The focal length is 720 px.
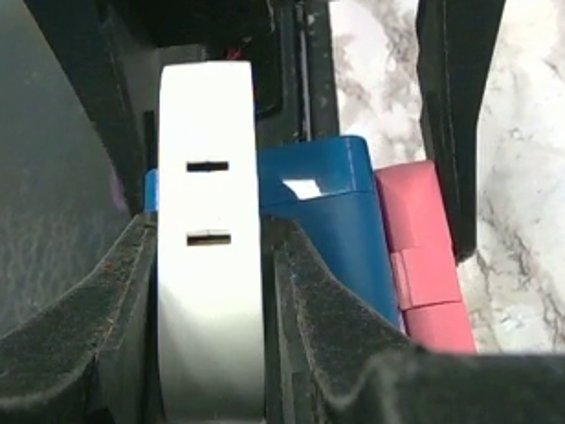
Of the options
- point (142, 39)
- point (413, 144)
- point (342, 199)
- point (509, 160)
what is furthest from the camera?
point (413, 144)

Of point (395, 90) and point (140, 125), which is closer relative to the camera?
point (140, 125)

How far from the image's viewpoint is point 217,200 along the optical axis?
0.12 meters

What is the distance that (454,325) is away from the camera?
176mm

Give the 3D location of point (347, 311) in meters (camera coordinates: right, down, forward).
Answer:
(0.008, 0.012, 0.093)

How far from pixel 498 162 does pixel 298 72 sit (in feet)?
0.60

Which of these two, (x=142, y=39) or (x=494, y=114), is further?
(x=494, y=114)

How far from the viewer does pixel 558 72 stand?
435 millimetres

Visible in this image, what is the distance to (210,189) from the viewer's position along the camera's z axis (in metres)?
0.12

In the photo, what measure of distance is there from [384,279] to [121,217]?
435 mm

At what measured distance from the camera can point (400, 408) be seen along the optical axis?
3.3 cm

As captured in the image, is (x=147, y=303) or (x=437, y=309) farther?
(x=437, y=309)

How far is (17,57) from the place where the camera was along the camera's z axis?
2.563 ft

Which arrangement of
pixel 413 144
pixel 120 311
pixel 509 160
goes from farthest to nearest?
1. pixel 413 144
2. pixel 509 160
3. pixel 120 311

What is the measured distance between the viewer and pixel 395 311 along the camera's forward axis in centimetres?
17.1

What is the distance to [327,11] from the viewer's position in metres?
0.56

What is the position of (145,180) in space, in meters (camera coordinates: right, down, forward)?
(-0.036, -0.008, 0.188)

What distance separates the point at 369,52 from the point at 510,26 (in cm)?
10.2

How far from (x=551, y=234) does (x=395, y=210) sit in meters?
0.24

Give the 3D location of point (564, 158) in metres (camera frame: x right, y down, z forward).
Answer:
(0.160, -0.031, 0.412)

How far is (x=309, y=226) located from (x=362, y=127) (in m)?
0.33

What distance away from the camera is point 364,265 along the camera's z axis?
16.8cm

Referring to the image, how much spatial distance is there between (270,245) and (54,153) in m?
0.58
